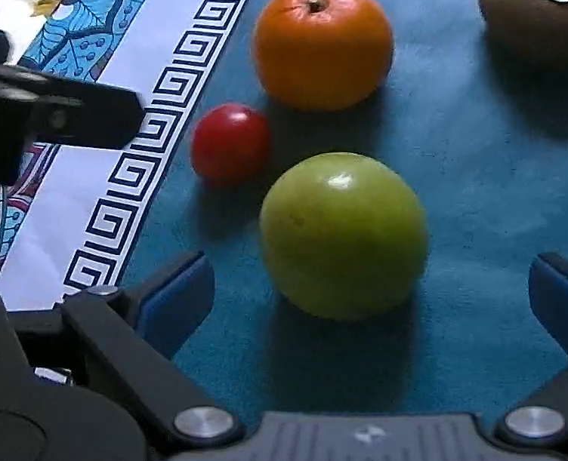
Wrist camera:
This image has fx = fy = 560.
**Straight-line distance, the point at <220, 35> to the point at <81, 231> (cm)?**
12 cm

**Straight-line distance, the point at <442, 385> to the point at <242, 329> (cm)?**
7 cm

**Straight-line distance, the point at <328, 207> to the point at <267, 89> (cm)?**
8 cm

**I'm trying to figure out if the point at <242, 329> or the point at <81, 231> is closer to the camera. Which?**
The point at <242, 329>

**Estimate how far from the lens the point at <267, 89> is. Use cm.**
22 cm

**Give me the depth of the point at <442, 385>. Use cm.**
18 cm

